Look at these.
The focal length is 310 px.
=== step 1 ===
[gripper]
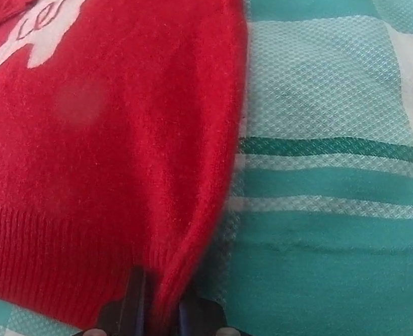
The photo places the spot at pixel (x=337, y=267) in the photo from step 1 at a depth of 9 cm.
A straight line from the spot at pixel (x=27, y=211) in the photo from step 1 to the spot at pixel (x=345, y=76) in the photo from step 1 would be 15 cm long.
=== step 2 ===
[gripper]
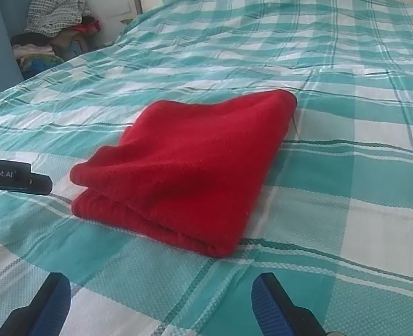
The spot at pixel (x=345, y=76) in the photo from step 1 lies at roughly 12 cm from the camera.
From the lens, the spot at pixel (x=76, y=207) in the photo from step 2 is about 30 cm away.
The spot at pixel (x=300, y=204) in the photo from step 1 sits 10 cm from the camera.
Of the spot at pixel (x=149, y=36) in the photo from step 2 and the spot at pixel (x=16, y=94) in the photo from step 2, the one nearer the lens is the spot at pixel (x=16, y=94) in the photo from step 2.
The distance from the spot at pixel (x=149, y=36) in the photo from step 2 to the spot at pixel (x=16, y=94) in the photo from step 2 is 73 cm.
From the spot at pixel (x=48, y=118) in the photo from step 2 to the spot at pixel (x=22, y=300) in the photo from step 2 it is 49 cm.
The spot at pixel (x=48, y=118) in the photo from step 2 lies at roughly 60 cm from the camera.
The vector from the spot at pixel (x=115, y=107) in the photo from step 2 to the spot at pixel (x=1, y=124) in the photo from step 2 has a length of 36 cm.
